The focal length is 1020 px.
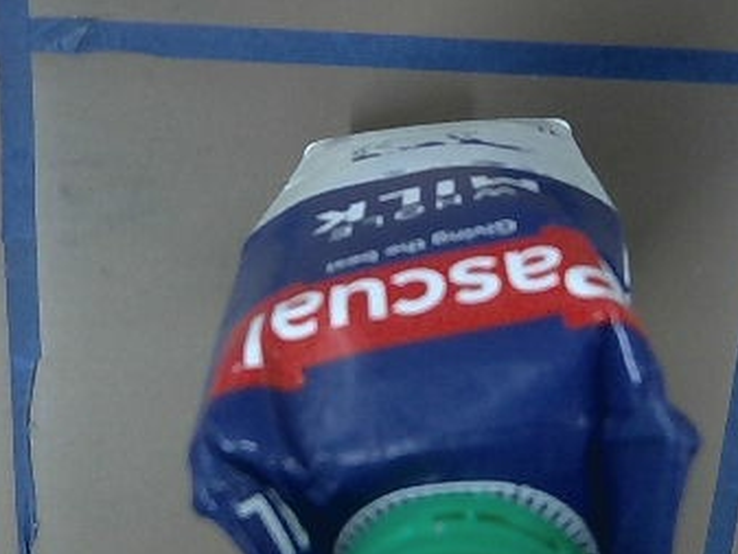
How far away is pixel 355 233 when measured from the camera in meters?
0.169

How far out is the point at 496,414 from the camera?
0.133 m

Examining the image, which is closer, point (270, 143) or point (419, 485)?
point (419, 485)

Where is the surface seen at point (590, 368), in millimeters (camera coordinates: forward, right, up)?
(136, 30, -12)

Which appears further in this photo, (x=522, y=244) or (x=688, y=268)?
(x=688, y=268)

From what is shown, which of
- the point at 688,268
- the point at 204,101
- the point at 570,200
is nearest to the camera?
the point at 570,200

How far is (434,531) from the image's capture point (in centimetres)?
12.3

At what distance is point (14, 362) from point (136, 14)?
0.120 meters

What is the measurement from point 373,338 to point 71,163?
19.7 centimetres

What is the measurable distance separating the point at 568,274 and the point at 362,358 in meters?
0.033

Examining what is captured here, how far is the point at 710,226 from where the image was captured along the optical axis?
32.4 centimetres

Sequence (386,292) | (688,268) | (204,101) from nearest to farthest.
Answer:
(386,292) → (204,101) → (688,268)

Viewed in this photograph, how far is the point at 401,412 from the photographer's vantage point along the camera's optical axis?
0.134m

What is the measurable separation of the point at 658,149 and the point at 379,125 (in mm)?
87

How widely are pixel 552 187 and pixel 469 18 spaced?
134mm

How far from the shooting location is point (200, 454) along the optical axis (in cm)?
13.6

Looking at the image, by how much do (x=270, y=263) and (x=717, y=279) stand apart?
204 mm

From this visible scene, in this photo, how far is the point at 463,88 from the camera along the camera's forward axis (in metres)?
0.309

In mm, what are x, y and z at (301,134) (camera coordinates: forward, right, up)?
(312, -21, 44)

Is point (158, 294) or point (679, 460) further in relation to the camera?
point (158, 294)

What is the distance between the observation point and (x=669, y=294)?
13.02 inches

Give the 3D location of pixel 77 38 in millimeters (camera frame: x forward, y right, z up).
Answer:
(301, -86, 71)

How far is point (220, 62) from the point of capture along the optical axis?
0.304 metres
